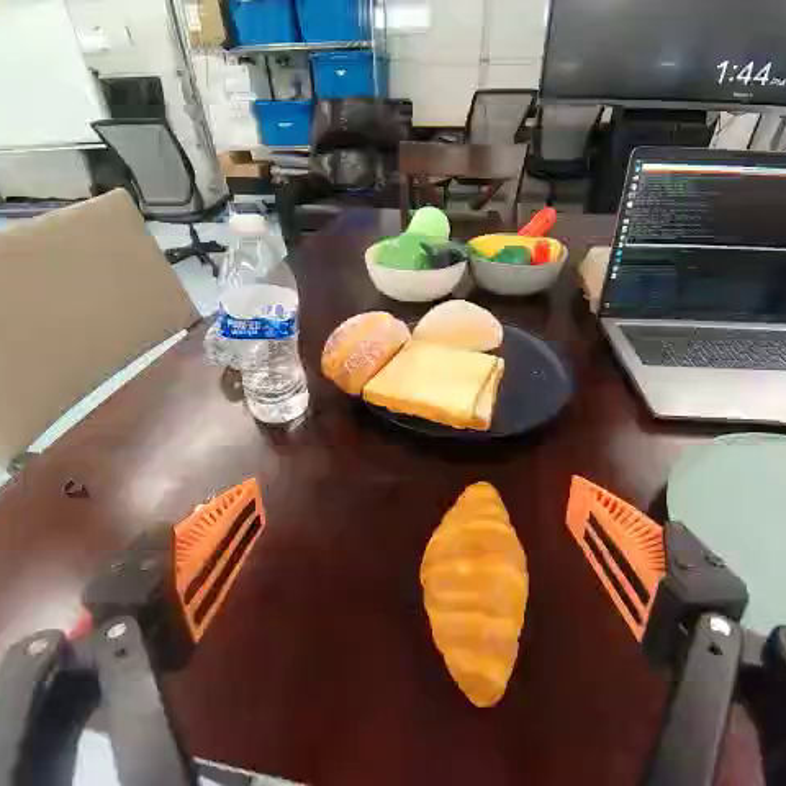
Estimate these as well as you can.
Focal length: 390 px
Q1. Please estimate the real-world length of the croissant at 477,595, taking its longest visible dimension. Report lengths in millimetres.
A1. 136 mm or so.

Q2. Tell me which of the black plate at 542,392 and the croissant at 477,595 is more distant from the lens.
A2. The black plate lies farther out.

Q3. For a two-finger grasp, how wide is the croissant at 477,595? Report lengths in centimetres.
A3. I'd say 6.3 cm.

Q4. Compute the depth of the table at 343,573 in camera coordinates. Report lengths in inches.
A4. 10.7 in.

